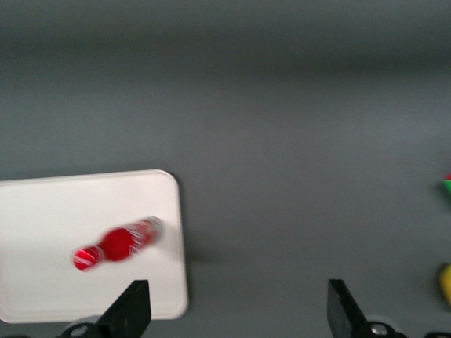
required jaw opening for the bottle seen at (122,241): 0.043 metres
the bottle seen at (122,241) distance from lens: 0.399 metres
